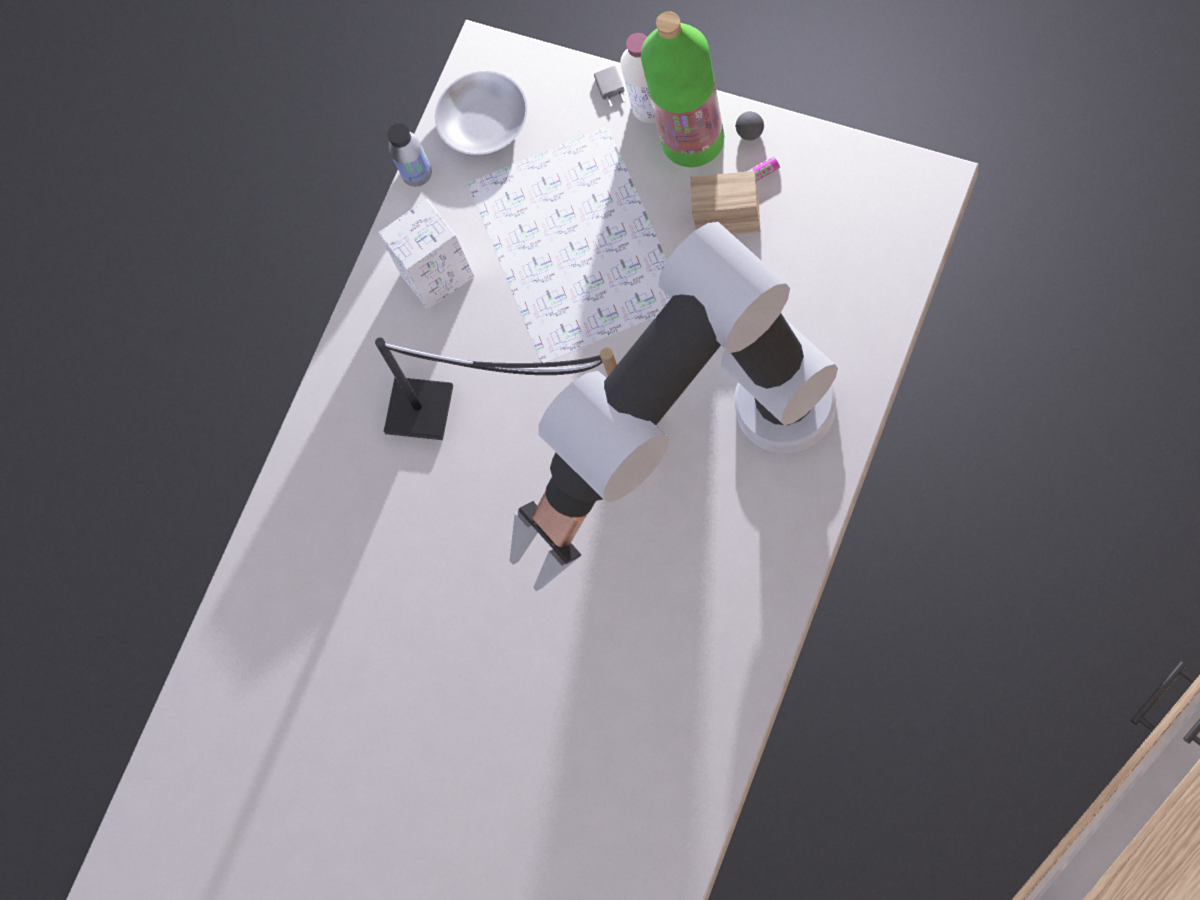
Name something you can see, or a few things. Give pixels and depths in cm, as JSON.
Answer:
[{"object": "bowl", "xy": [481, 112], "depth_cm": 320.5}, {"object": "box", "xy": [427, 254], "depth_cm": 299.6}]

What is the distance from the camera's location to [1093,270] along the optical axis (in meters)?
3.753

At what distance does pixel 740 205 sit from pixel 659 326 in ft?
1.781

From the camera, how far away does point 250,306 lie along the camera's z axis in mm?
3945

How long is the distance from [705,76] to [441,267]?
1.418 feet

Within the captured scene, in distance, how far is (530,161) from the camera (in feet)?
10.405

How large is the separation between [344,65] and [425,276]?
1.165m

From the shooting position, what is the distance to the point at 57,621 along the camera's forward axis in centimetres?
379.3

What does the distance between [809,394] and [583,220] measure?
1.542 ft

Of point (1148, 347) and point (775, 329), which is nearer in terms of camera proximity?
point (775, 329)

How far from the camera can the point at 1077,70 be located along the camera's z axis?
388.2 centimetres

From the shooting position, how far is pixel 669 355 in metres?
2.510

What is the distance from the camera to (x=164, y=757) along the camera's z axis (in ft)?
9.668

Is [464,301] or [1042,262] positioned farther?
[1042,262]

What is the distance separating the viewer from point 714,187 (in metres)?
3.032

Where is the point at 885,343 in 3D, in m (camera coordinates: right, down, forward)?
(0.375, -0.140, 3.006)

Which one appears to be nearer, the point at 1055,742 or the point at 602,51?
the point at 1055,742

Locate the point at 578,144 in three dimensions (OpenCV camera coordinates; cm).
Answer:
(-3.0, -42.3, 317.0)
